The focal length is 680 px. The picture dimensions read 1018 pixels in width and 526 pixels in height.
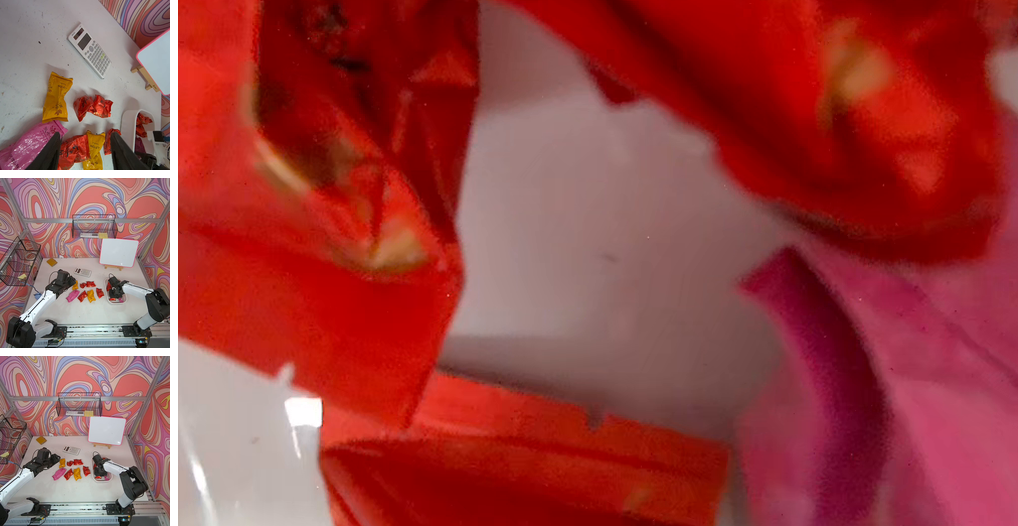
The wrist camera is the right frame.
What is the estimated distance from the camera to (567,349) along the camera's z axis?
0.095m

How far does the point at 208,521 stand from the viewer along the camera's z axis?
0.330 feet

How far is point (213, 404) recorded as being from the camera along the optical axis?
3.71 inches

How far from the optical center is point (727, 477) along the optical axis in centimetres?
10.0

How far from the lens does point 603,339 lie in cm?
9.5

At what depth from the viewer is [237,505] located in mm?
100

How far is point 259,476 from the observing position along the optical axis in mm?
99

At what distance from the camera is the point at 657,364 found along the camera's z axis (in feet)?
0.317
